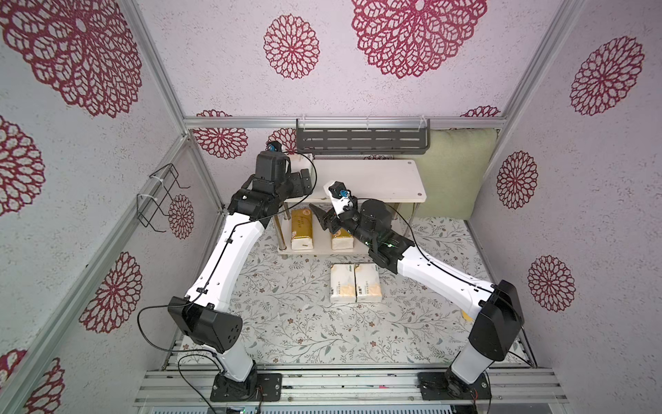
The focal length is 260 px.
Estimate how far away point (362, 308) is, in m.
0.915
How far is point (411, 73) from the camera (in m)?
0.853
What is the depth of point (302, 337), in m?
0.848
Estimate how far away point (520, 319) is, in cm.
48.9
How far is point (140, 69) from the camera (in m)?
0.757
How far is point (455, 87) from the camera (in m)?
0.889
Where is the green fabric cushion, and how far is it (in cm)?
(450, 173), 100.1 cm
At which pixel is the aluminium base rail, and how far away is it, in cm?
(183, 388), 75.5 cm
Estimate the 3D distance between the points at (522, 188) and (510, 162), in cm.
12.0
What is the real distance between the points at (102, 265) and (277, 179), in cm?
45.6
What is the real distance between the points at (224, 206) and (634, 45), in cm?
142.2
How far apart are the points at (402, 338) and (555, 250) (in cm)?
53.8
